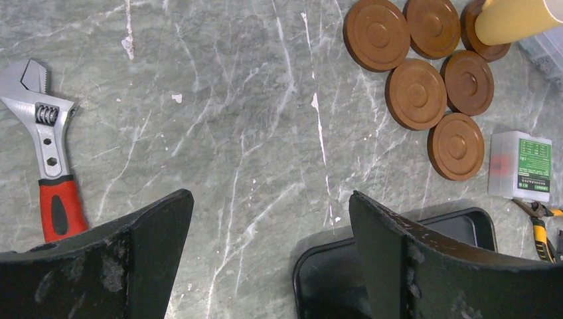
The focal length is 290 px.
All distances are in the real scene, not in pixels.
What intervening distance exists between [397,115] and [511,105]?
0.261 m

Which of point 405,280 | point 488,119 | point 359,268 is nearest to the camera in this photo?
point 405,280

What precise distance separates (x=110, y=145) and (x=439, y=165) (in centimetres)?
45.4

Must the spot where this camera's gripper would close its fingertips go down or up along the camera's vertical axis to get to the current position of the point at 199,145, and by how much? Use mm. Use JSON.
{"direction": "up", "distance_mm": 36}

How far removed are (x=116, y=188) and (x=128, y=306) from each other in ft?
0.881

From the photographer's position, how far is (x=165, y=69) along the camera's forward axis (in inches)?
13.32

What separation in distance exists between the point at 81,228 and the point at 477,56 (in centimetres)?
61.7

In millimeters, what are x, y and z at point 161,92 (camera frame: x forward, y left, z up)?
(336, 140, 81)

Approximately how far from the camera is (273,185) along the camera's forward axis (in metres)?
0.371

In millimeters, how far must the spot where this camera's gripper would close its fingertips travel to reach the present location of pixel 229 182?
213

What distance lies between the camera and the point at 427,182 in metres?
0.445

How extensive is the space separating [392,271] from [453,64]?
481 millimetres

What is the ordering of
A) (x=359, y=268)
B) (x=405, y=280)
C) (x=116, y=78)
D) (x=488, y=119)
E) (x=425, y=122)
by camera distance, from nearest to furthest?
(x=405, y=280), (x=116, y=78), (x=359, y=268), (x=425, y=122), (x=488, y=119)

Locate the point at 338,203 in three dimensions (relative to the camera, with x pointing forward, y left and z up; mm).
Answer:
(398, -81, -59)

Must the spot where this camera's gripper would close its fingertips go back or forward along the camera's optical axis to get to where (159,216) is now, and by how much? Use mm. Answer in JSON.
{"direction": "back", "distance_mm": 42}

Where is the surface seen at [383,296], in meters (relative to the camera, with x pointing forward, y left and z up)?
(0.102, -0.037, -0.048)

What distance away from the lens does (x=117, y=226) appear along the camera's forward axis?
3.61 inches

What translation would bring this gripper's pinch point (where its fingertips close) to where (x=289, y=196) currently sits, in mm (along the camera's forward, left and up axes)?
(227, -18, -28)

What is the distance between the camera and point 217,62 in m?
0.357

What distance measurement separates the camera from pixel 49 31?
305mm

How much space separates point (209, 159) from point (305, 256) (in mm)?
169

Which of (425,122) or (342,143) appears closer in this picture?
(342,143)

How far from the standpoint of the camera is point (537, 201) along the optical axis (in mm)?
466

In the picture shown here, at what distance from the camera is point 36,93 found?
0.939 feet

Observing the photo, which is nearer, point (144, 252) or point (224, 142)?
point (144, 252)

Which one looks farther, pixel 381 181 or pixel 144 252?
pixel 381 181

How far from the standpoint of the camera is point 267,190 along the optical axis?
368mm
